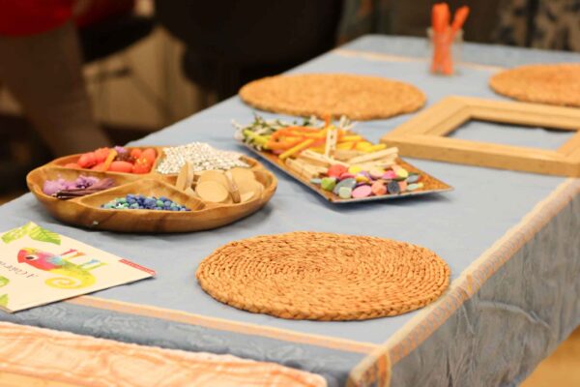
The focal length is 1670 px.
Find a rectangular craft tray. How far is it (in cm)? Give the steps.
Position in the image: (344, 201)
Edge pixels: (240, 141), (450, 190)
Span in pixels = sqrt((450 - 240)^2 + (190 - 141)^2) = 216 px
Physical span: about 34.8 cm
Depth = focal length * physical span / span in pixels = 1670 * 34.8 / 216 = 269.1 cm
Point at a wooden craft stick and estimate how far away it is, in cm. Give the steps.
Position in the image: (374, 156)
Edge pixels: (348, 162), (397, 150)
Span in pixels = sqrt((397 - 348)^2 + (162 - 150)^2) = 50 px
Physical span: about 8.3 cm
Depth = focal length * physical span / span in pixels = 1670 * 8.3 / 50 = 277.2 cm
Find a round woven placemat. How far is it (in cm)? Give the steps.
Position in the image: (324, 277)
Edge pixels: (196, 273), (448, 279)
Span in pixels = sqrt((448 - 196)^2 + (279 - 273)^2) = 252 px
Physical span: about 34.9 cm
Depth = focal length * physical span / span in pixels = 1670 * 34.9 / 252 = 231.3 cm
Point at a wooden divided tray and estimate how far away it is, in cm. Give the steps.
Position in the image: (142, 186)
Edge pixels: (30, 190), (262, 205)
Span in pixels = sqrt((262 - 30)^2 + (205 - 190)^2) = 232 px
Physical span: about 34.6 cm
Depth = focal length * physical span / span in pixels = 1670 * 34.6 / 232 = 249.1 cm
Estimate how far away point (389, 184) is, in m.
2.652
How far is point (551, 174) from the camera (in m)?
2.821
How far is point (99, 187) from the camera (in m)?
2.546
